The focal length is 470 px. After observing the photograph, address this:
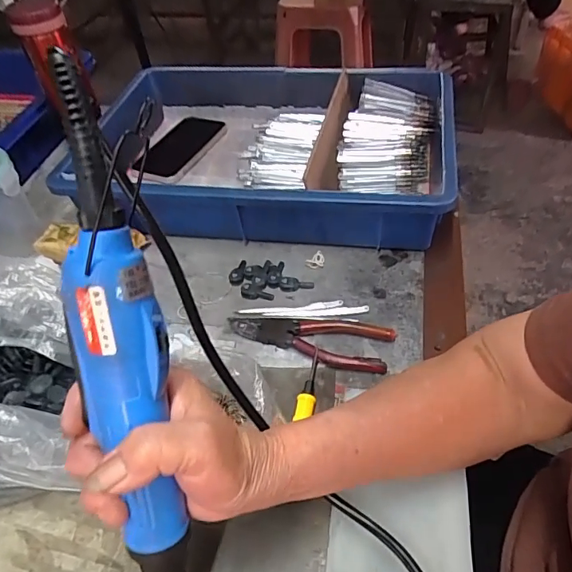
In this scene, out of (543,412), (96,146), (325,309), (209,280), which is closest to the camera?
(96,146)

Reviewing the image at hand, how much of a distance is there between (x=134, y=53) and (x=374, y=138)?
6.023 feet

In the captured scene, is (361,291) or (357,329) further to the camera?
(361,291)

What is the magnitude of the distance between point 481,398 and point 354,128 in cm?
38.5

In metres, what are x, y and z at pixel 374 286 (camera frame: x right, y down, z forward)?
(0.090, 0.001, 0.475)

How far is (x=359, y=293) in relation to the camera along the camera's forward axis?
47.0 centimetres

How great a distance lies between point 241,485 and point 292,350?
0.646ft

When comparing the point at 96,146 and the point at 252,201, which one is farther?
the point at 252,201

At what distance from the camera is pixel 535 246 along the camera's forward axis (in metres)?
1.289

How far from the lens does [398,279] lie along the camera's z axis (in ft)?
1.568

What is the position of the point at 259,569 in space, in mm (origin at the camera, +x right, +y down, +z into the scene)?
(-17, 192, 311)

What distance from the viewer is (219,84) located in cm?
67.6

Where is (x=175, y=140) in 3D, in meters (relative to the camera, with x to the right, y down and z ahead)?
(-0.157, -0.207, 0.696)

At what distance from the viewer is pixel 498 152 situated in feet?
5.083

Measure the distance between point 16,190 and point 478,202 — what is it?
1.297 meters

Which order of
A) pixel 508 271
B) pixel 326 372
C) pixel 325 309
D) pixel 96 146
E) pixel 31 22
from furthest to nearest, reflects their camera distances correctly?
pixel 508 271
pixel 31 22
pixel 325 309
pixel 326 372
pixel 96 146

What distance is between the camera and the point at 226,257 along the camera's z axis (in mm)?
531

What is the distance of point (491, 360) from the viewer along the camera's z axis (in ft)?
0.968

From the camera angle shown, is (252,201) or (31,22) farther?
(31,22)

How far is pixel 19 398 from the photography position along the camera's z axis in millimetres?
396

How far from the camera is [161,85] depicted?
684 millimetres

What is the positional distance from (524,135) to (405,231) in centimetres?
136.6
